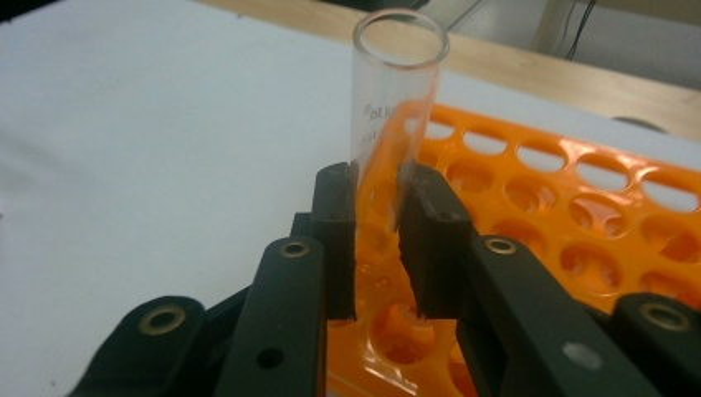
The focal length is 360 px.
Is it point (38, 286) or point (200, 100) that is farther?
point (200, 100)

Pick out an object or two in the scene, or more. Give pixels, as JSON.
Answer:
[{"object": "clear glass test tube", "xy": [392, 124]}]

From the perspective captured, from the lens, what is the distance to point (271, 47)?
0.31 m

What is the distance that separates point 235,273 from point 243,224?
0.03 metres

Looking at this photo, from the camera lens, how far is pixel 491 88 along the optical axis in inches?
10.18

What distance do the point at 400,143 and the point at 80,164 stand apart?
232 mm

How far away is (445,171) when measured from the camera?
5.57 inches

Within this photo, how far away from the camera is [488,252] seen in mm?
71

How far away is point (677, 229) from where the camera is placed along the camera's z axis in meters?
0.12

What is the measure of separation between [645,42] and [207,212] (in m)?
2.01

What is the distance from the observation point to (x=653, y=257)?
0.11 m

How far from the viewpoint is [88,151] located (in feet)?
0.76

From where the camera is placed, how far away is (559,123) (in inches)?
9.10

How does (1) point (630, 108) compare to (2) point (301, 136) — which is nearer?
(2) point (301, 136)

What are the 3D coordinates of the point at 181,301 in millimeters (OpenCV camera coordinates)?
(-30, 18, 63)

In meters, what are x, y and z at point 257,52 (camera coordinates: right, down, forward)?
(-0.079, -0.124, 0.305)

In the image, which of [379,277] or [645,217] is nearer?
[379,277]

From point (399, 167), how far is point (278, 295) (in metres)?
0.04
